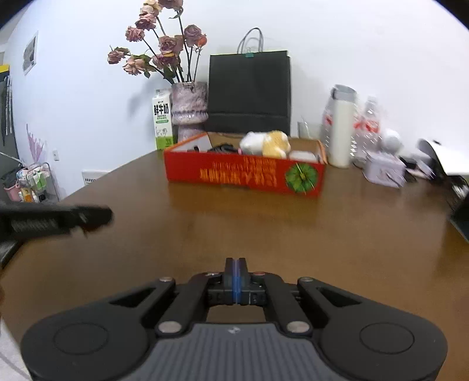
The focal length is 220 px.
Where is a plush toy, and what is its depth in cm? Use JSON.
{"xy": [275, 146], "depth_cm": 44.8}
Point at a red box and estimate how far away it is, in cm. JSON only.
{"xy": [256, 172], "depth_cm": 37.9}
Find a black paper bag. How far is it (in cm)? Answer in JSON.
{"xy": [249, 91], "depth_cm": 55.7}
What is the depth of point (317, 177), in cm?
35.0
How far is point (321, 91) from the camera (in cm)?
57.2
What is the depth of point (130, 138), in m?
0.88
